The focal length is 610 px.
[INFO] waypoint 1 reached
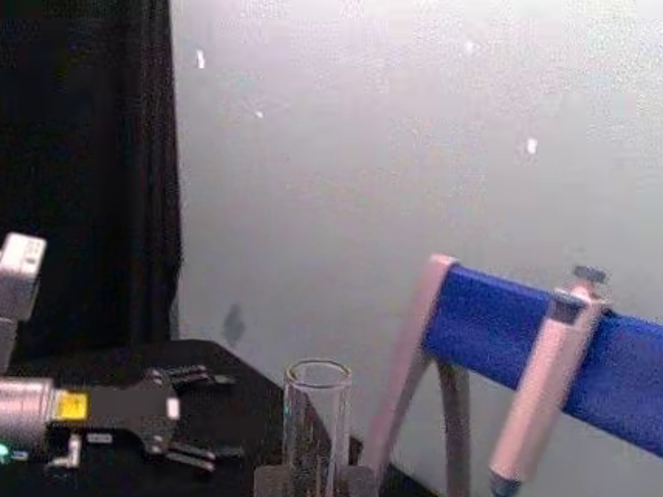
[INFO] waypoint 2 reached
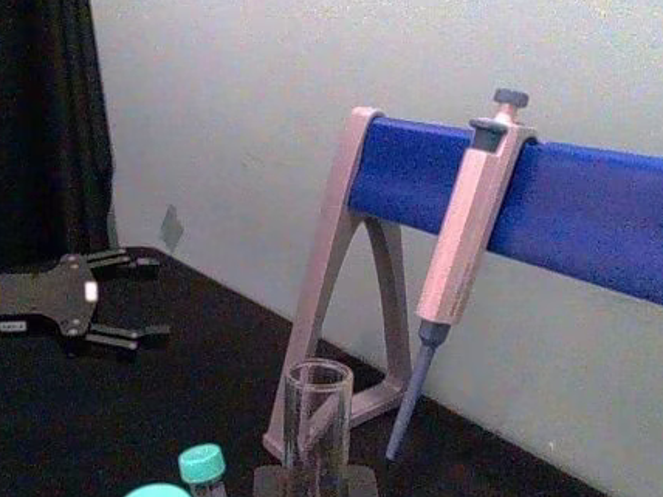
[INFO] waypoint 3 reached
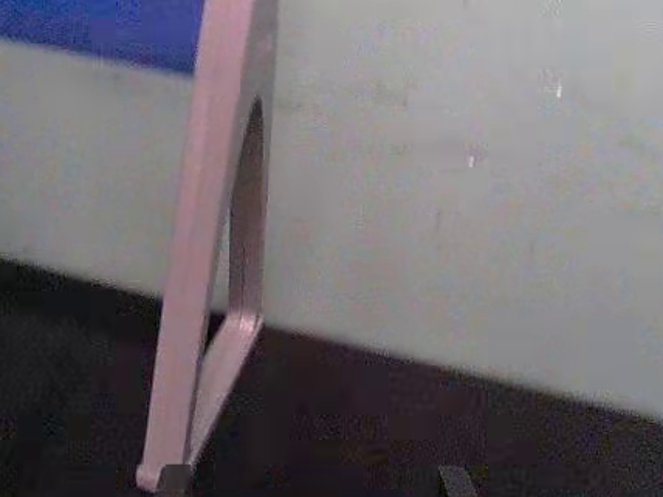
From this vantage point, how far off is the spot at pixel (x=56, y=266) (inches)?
Estimated at 18.9 in.
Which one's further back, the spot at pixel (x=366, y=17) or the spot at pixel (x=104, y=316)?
The spot at pixel (x=104, y=316) is further.
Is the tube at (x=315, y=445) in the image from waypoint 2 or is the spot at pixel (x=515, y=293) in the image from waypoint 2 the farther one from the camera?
It would be the spot at pixel (x=515, y=293) in the image from waypoint 2.
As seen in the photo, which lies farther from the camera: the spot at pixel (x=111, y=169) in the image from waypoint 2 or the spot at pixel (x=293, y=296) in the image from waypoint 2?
The spot at pixel (x=111, y=169) in the image from waypoint 2 is further.
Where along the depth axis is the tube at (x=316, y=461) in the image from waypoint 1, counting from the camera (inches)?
It's roughly 5.6 in from the lens.
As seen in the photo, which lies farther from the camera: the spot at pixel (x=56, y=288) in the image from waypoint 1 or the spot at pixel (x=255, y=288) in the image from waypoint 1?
Looks like the spot at pixel (x=56, y=288) in the image from waypoint 1.
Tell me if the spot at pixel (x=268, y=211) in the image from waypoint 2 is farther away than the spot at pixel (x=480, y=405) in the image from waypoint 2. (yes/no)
yes
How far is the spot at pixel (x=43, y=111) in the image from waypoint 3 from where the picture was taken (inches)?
Roughly 16.8 in.
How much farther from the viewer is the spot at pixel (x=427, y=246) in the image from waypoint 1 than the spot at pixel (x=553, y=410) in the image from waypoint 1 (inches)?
Just about 10.6 in.
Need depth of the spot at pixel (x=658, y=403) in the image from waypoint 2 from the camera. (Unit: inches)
It's about 17.4 in away.
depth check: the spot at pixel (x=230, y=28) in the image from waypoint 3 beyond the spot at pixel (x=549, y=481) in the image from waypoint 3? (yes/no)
no
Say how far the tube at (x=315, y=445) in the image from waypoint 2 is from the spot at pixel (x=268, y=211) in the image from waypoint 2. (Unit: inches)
That's roughly 24.2 in.
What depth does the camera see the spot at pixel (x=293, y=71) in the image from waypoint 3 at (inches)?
15.3 in from the camera.
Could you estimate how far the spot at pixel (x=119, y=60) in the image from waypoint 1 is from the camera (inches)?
It's 41.1 in away.
